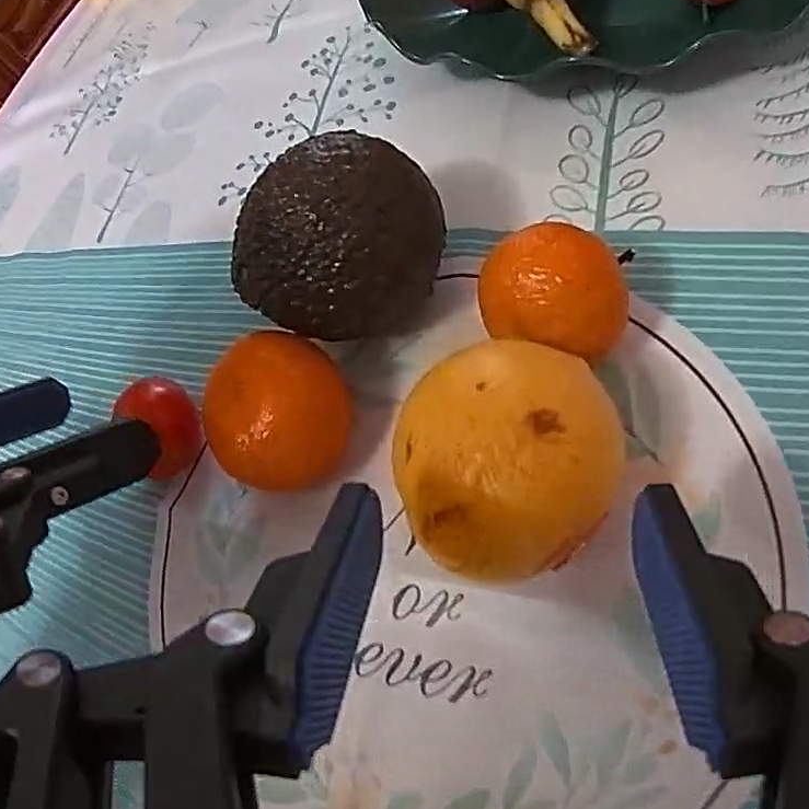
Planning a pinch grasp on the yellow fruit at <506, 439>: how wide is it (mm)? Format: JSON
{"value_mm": 49}
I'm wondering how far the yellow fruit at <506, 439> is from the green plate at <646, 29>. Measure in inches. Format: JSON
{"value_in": 7.0}
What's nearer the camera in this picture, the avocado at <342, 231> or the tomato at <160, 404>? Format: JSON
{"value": "avocado"}
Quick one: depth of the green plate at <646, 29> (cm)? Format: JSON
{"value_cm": 23.3}
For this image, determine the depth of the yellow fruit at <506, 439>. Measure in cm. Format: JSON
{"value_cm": 13.0}
